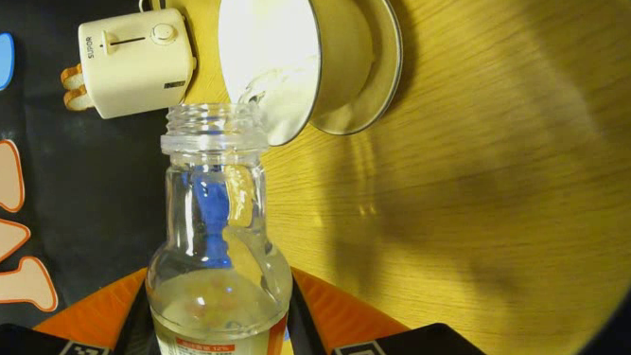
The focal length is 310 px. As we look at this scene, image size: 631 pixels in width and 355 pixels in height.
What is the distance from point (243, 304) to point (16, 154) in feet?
1.592

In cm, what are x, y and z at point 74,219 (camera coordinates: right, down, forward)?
(-36.7, 8.7, 35.9)

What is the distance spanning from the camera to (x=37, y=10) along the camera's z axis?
0.288 metres

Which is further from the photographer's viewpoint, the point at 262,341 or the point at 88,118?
the point at 88,118

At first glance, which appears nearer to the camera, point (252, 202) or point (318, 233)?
point (252, 202)

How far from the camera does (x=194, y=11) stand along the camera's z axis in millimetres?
334

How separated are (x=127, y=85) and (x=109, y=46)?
66mm

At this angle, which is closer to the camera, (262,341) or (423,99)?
(262,341)

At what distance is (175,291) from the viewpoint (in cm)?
9.2

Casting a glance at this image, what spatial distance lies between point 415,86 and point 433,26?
0.119 feet

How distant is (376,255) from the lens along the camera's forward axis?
0.668 ft

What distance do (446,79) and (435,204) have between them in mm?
72

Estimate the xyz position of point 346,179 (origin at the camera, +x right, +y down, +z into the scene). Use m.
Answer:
(0.022, 0.002, 0.211)

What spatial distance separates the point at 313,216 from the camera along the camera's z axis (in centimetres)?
25.9

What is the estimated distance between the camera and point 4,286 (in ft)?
0.857

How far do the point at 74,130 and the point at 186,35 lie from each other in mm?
258

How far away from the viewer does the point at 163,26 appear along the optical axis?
305mm

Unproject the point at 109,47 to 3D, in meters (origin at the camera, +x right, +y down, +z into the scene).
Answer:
(-0.243, -0.182, 0.273)

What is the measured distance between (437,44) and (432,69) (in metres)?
0.015

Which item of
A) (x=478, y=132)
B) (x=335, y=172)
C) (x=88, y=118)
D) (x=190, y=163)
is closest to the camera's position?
(x=190, y=163)

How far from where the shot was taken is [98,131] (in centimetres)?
38.9

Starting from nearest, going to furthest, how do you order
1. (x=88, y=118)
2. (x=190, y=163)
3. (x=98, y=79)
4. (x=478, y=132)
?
(x=190, y=163) < (x=478, y=132) < (x=98, y=79) < (x=88, y=118)

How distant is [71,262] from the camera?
1.140 feet
